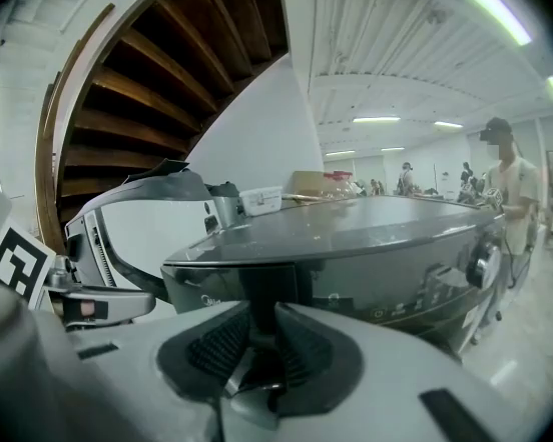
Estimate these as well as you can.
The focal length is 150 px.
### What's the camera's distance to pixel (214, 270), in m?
I'd estimate 0.162 m.

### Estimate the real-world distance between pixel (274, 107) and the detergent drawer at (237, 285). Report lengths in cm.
approx 179.8 cm

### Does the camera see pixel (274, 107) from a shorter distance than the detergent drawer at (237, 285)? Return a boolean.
False

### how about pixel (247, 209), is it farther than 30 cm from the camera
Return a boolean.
True

